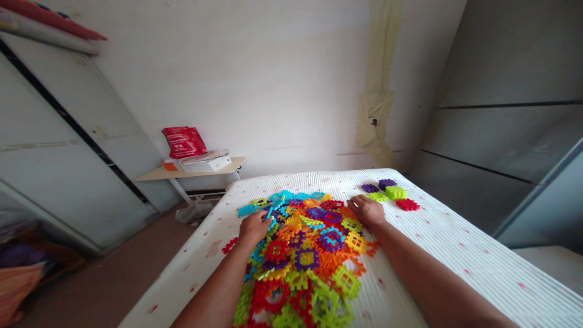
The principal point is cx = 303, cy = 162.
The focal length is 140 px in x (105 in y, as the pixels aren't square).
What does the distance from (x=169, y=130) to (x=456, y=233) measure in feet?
5.891

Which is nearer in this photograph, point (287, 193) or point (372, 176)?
point (287, 193)

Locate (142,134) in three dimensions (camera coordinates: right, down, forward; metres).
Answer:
(-1.525, -0.353, 1.361)

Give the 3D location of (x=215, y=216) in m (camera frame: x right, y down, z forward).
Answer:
(-0.319, 0.263, 0.521)

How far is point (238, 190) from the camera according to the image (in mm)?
670

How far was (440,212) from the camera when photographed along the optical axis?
1.459 ft

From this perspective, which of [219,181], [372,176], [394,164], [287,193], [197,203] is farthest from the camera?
[219,181]

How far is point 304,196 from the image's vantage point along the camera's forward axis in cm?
57.2

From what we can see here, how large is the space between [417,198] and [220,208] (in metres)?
0.734

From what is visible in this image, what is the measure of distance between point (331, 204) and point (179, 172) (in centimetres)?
139.2

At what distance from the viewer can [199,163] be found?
1.086m

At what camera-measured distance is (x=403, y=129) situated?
125.6cm

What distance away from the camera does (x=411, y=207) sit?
18.23 inches

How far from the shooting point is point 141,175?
4.128 ft

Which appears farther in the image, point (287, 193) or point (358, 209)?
point (287, 193)

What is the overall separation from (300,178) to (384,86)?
3.743ft

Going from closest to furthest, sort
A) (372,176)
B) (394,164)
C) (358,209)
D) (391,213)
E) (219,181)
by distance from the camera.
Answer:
1. (358,209)
2. (391,213)
3. (372,176)
4. (394,164)
5. (219,181)

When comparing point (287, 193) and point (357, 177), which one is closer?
point (287, 193)

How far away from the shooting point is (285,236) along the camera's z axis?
0.362 meters

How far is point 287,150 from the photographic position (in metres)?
1.518

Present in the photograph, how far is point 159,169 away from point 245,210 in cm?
130.8

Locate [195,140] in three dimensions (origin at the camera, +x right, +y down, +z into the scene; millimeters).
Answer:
(-960, -257, 1282)

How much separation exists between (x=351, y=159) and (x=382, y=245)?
1.237m
